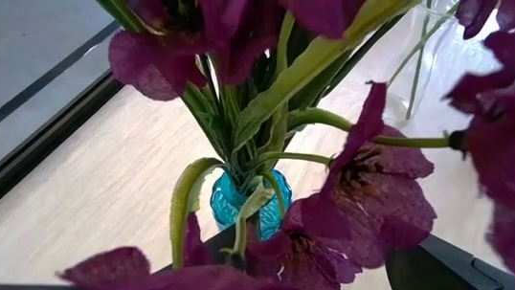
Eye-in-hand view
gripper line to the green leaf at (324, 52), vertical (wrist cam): up 58 millimetres
